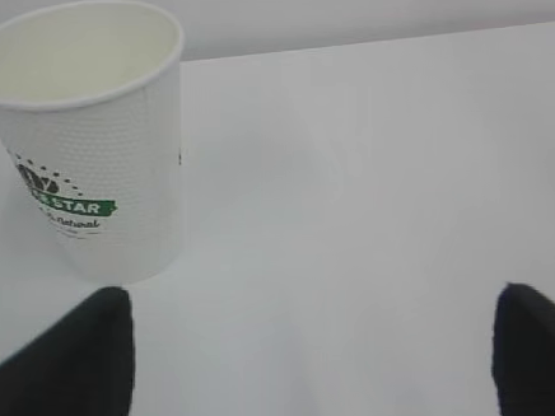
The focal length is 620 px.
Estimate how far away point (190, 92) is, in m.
0.446
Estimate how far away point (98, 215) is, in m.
0.272
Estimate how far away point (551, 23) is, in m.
0.525
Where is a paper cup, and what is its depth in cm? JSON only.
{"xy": [92, 138], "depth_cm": 24.0}
